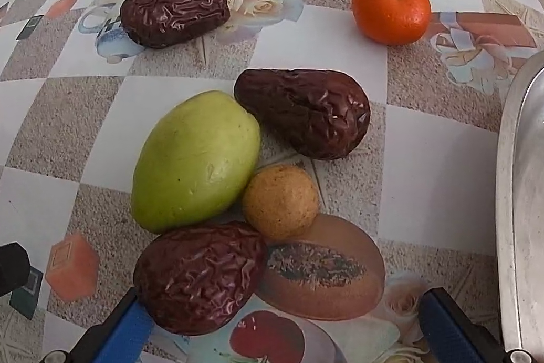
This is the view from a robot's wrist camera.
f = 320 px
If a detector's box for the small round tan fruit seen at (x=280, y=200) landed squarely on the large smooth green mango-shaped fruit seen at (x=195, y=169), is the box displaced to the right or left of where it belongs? left
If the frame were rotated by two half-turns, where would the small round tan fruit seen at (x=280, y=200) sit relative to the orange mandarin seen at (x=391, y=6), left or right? left
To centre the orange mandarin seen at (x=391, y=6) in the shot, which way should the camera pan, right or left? right
